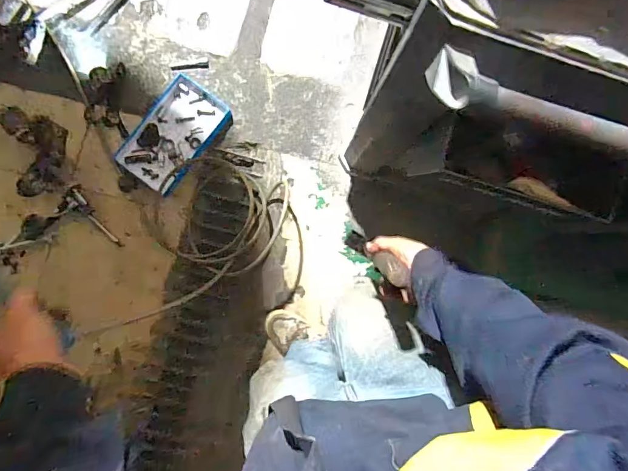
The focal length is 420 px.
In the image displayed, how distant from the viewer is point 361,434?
0.355m

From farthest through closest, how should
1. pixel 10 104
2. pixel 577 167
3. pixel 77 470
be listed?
1. pixel 10 104
2. pixel 577 167
3. pixel 77 470

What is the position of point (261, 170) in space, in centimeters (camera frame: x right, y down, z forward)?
(-18.3, -23.4, 146.9)

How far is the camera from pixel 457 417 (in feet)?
1.319

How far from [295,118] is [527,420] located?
4.342 ft

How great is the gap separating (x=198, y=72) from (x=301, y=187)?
0.554 m

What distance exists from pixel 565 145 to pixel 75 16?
63.91 inches

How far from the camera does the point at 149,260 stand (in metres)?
1.478

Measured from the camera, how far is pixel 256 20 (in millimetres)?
1474

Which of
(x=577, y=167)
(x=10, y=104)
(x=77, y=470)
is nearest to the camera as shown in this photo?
(x=77, y=470)

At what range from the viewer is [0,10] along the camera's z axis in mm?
1414

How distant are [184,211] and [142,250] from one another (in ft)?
0.656

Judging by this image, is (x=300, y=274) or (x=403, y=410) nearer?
(x=403, y=410)

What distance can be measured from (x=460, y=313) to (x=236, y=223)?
3.608 feet

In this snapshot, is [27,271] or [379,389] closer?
[379,389]

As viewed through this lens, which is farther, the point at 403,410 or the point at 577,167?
the point at 577,167

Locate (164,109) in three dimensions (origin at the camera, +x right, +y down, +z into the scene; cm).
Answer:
(-52.1, -44.4, 145.2)

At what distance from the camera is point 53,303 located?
150.9cm

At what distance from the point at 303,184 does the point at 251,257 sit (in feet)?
1.021

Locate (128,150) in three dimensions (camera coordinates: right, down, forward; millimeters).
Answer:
(-639, -300, 1452)

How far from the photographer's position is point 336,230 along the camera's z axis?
1457 millimetres

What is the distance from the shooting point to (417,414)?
0.408 m

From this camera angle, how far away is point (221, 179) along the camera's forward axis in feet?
4.795
